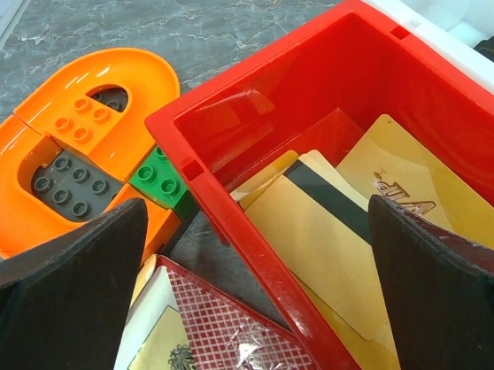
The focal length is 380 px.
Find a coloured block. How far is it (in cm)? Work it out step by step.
Pixel: (158, 181)
Endpoints: (142, 164), (196, 207)
Size in pixels = √((196 - 142)² + (207 - 164)²) = 69 px
Physical size ≈ 3.7 cm
Distance from the camera = focal length · physical size / size in pixels = 380 · 3.7 / 69 = 20.4 cm
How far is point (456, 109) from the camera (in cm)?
15.6
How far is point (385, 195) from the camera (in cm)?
19.2
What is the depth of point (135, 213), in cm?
13.4
